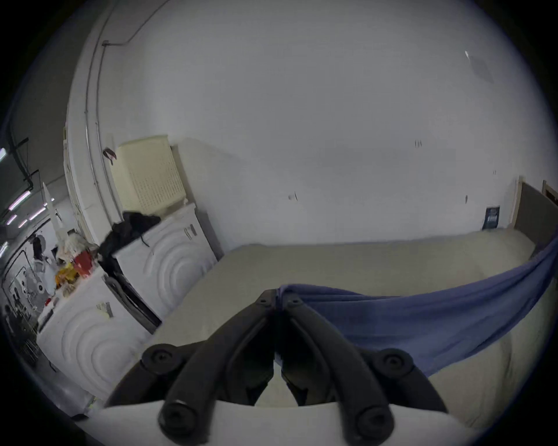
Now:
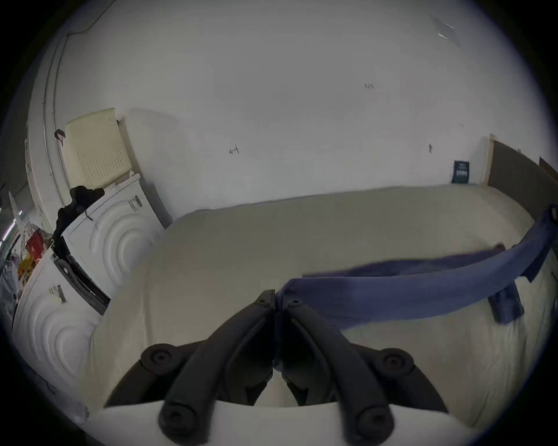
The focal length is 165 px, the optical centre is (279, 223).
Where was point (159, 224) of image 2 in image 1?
[212, 254]
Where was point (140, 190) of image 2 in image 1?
[195, 220]
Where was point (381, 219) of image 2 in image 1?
[420, 274]
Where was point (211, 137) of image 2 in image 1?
[271, 181]
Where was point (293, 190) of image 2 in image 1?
[344, 236]
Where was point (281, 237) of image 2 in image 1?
[338, 287]
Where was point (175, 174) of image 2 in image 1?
[231, 208]
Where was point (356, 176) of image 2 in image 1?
[401, 226]
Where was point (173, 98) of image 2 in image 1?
[231, 136]
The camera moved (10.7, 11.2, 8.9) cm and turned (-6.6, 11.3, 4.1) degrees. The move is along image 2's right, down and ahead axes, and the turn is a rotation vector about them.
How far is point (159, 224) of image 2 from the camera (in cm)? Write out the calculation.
Match in image 1: (212, 254)
Lens distortion: too large to triangulate
Depth ≈ 84.5 cm
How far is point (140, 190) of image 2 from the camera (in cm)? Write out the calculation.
Match in image 1: (195, 220)
Lens distortion: too large to triangulate
Depth ≈ 71.0 cm
